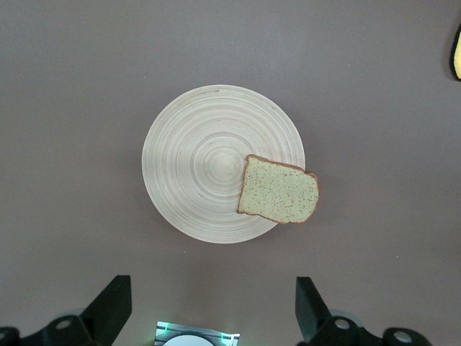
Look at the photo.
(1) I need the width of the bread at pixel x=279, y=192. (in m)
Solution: 0.138 m
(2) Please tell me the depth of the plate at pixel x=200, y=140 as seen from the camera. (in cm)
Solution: 53.0 cm
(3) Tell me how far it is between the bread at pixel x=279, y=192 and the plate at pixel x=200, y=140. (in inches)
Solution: 7.0 in
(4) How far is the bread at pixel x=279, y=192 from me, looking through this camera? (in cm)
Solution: 51.5 cm
